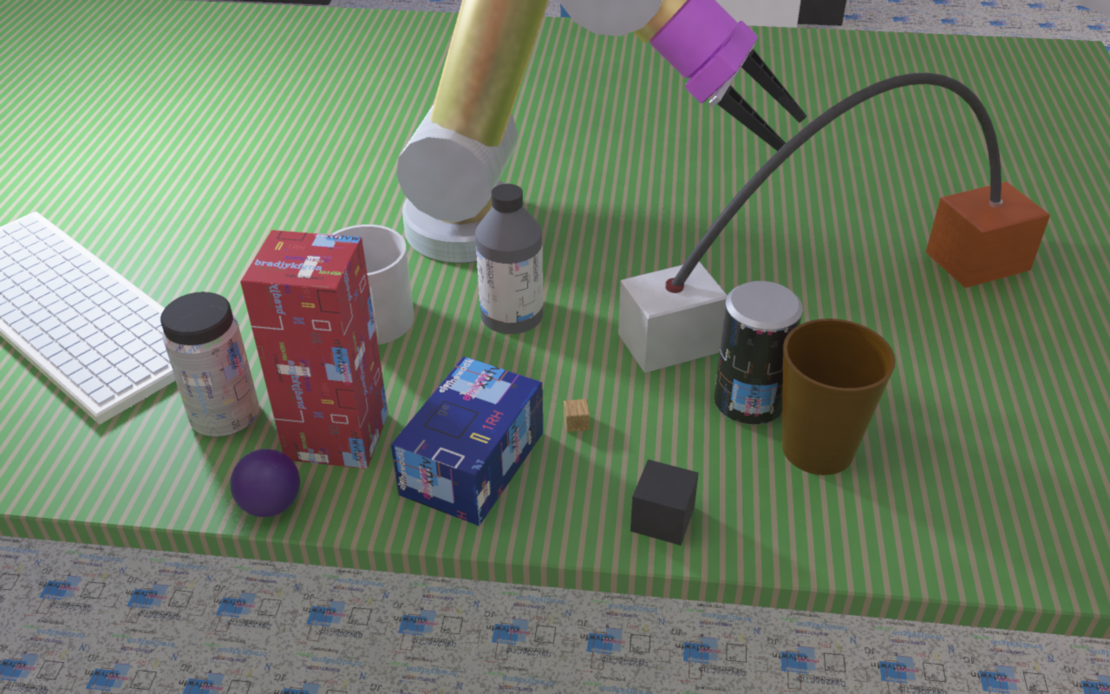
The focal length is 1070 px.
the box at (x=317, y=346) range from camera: 34 inches.
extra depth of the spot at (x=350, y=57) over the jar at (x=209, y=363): 25 inches.
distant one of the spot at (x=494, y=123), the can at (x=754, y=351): The spot at (x=494, y=123).
